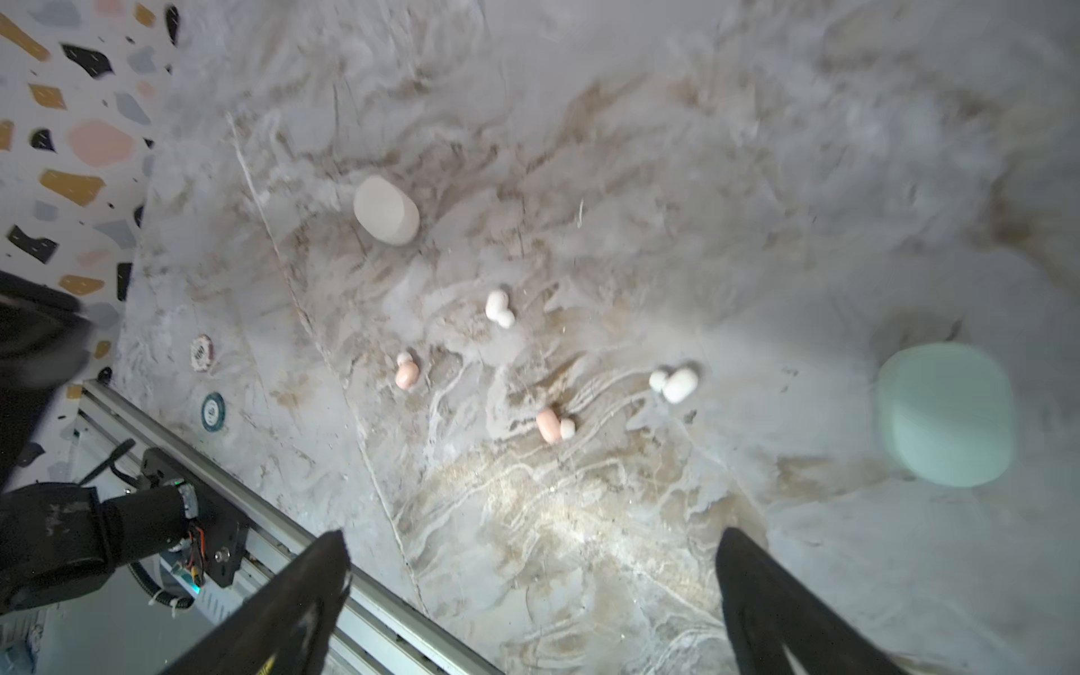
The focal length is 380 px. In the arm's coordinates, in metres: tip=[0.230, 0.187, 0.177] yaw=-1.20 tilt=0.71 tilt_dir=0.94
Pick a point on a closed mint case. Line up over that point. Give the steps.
Closed mint case: pixel (946, 415)
Where the gripper would land: (636, 445)
Gap right in the image ≈ 0.140 m
Gap up in the image ≈ 0.023 m
Image right, in the arm's axes = (cos(yaw), sin(yaw)) = (cos(-1.20), sin(-1.20)) = (0.362, -0.932)
Image up, in the arm's axes = (-sin(yaw), cos(yaw)) = (0.932, 0.362)
Move = gap right * image right + gap up * image up = 0.140 * (0.362, -0.932) + 0.023 * (0.932, 0.362) = (0.072, -0.122) m
New position = tip + move = (0.230, 0.187) + (0.072, -0.122) = (0.302, 0.065) m
Length of the move = sqrt(0.072^2 + (-0.122)^2) = 0.142 m
Already lined up (within 0.02 m)? 0.142 >= 0.02, so no
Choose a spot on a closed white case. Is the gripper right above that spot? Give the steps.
Closed white case: pixel (386, 210)
Where the gripper would land: (636, 445)
Gap right in the image ≈ -0.185 m
Gap up in the image ≈ 0.169 m
Image right, in the arm's axes = (cos(yaw), sin(yaw)) = (cos(-1.20), sin(-1.20)) = (0.362, -0.932)
Image up, in the arm's axes = (-sin(yaw), cos(yaw)) = (0.932, 0.362)
Move = gap right * image right + gap up * image up = -0.185 * (0.362, -0.932) + 0.169 * (0.932, 0.362) = (0.091, 0.234) m
New position = tip + move = (0.230, 0.187) + (0.091, 0.234) = (0.321, 0.421) m
Length of the move = sqrt(0.091^2 + 0.234^2) = 0.251 m
Lined up (within 0.02 m)? 0.251 >= 0.02, so no
